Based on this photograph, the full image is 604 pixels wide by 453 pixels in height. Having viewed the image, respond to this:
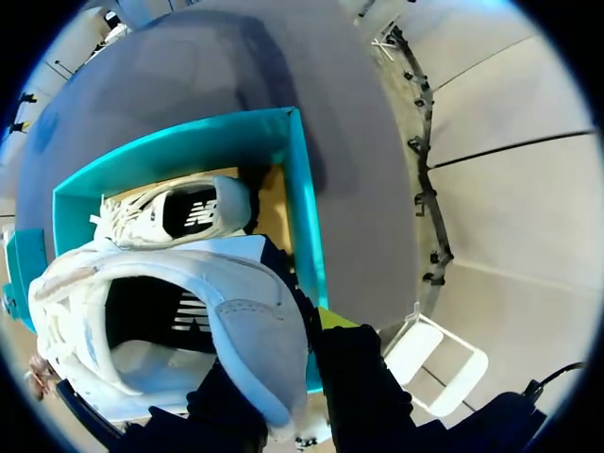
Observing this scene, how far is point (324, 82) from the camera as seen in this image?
0.302m

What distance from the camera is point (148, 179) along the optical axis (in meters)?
0.235

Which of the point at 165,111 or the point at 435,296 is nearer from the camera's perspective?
the point at 165,111

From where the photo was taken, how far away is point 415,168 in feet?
3.903

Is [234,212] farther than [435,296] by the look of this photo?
No

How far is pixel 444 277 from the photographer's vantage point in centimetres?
114.9

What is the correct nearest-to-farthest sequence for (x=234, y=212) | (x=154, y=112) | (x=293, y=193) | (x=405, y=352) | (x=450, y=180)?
(x=234, y=212)
(x=293, y=193)
(x=154, y=112)
(x=405, y=352)
(x=450, y=180)

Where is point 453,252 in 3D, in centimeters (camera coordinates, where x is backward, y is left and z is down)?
(-110.6, -108.6, 15.1)

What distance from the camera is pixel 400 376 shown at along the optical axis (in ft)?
2.682

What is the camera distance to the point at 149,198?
17.5 cm

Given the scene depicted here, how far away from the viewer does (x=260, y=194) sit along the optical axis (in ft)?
0.947

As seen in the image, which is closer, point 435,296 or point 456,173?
point 456,173

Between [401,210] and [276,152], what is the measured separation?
0.806 feet

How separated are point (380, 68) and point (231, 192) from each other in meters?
1.761

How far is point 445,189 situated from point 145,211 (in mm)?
1356

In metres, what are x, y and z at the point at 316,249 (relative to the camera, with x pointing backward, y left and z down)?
(-0.165, -0.013, 0.015)

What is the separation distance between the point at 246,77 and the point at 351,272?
40.0cm

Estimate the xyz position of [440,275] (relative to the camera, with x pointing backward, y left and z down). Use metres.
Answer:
(-1.192, -1.038, 0.326)

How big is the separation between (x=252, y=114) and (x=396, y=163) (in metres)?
0.288

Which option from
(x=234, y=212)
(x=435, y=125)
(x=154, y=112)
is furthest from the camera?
(x=435, y=125)

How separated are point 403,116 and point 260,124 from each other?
4.882 feet

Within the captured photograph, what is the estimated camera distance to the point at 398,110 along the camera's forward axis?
115.7 cm

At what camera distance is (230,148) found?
210mm
